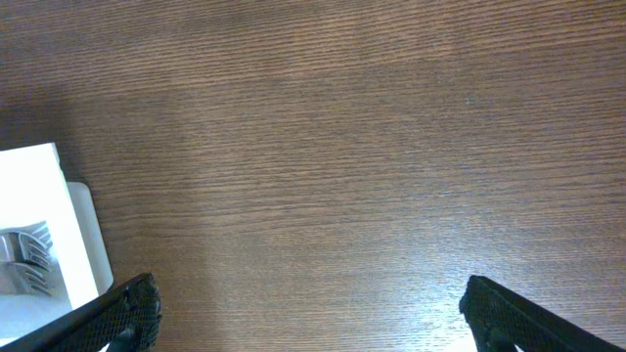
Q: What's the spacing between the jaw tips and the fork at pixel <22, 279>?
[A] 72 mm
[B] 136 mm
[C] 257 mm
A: C
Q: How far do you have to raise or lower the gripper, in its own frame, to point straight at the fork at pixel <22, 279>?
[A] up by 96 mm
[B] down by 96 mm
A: B
